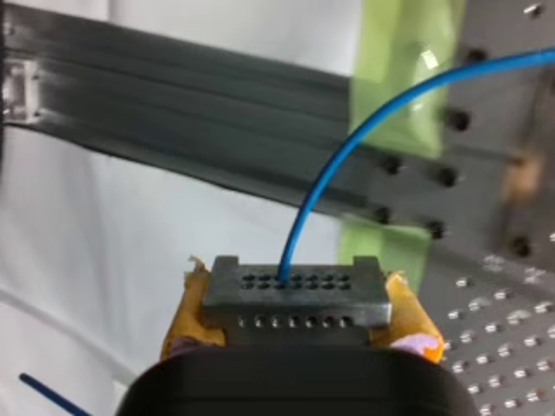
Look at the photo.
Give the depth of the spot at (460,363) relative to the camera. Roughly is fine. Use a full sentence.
The camera sees the spot at (460,363) at a depth of 29 cm.

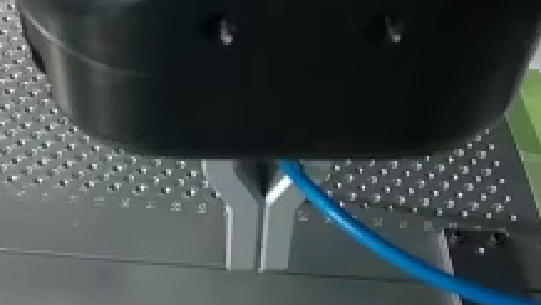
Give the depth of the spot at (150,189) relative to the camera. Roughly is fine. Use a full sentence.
The camera sees the spot at (150,189) at a depth of 59 cm.

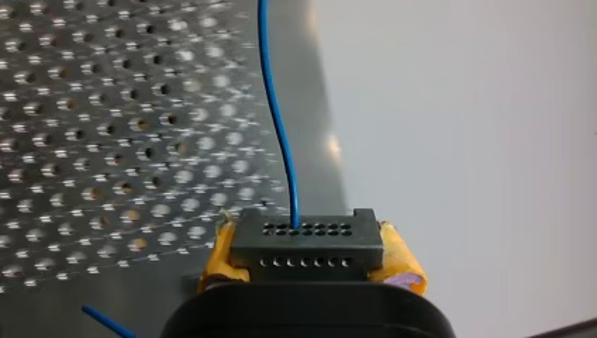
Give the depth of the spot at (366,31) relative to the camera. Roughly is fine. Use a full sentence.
The camera sees the spot at (366,31) at a depth of 32 cm.

